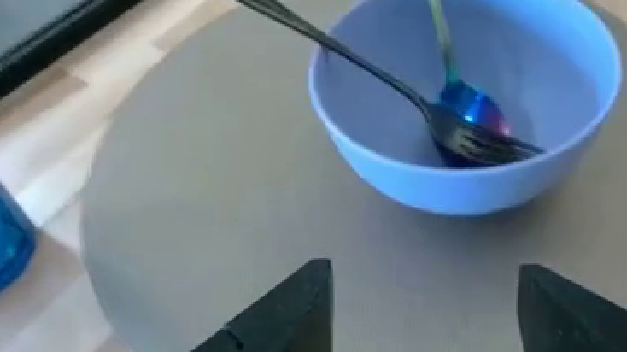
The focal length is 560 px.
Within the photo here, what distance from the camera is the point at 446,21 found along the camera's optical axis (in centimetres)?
32.2

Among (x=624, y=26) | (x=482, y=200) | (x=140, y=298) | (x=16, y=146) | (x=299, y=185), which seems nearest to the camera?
(x=482, y=200)

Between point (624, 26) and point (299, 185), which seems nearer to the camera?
point (299, 185)

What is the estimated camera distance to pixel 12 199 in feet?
1.109

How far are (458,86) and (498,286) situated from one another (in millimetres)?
112

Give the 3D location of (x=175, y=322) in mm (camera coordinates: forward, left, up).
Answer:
(291, 70, -75)

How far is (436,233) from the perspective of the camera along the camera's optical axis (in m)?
0.292

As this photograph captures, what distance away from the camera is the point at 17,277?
332 millimetres

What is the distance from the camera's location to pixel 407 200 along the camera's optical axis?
0.257 m

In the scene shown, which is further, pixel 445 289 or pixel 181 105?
pixel 181 105

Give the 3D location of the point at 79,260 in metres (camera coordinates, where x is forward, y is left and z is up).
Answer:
(0.330, 0.131, -0.048)

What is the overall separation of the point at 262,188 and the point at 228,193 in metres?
0.021

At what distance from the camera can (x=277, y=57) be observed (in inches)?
16.32

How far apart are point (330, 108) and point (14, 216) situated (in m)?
0.189

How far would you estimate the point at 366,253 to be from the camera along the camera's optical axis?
293 millimetres

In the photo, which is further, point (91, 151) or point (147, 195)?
point (91, 151)

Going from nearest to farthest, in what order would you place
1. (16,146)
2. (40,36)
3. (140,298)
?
(140,298) → (16,146) → (40,36)

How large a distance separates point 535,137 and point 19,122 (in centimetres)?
35.7

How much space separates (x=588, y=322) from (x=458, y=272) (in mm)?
206

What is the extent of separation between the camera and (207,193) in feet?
1.125

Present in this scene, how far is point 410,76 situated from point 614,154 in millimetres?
128

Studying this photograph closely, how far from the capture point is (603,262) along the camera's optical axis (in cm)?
26.1

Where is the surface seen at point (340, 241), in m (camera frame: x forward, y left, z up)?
(0.301, -0.016, -0.036)
